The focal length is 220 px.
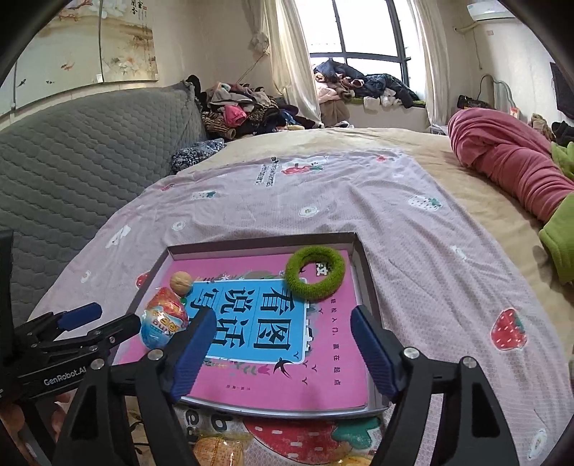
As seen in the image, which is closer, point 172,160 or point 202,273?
point 202,273

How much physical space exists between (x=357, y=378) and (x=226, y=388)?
12.4 cm

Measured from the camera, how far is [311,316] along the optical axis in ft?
0.766

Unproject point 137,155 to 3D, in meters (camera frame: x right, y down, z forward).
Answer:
(-0.681, -0.441, 0.776)

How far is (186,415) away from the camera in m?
0.157

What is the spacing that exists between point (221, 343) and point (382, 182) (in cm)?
45.6

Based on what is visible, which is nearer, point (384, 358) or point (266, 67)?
point (384, 358)

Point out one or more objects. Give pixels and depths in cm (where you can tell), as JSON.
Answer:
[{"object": "walnut", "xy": [181, 282], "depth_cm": 27.3}, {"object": "pink book", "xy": [280, 376], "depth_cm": 18.3}, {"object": "wrapped snack ball", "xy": [163, 323], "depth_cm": 20.4}, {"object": "pink strawberry-print sheet", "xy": [431, 233], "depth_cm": 29.2}, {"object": "green hair tie", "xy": [316, 273]}, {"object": "shallow grey box", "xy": [366, 280], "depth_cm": 23.9}]

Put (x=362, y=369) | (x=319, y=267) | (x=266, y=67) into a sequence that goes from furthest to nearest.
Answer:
(x=266, y=67) → (x=319, y=267) → (x=362, y=369)

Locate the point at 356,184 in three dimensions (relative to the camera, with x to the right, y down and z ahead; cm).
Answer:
(15.7, -14.7, 45.6)

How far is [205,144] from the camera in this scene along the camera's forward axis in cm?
114.0

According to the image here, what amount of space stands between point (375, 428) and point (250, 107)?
189.9 cm

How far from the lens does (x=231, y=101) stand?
1441 mm

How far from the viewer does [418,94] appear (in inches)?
75.61

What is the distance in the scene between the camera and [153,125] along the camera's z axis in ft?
2.852

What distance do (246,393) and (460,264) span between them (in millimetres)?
313

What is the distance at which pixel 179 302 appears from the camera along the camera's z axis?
0.238m

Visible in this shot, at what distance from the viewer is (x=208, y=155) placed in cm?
107.7
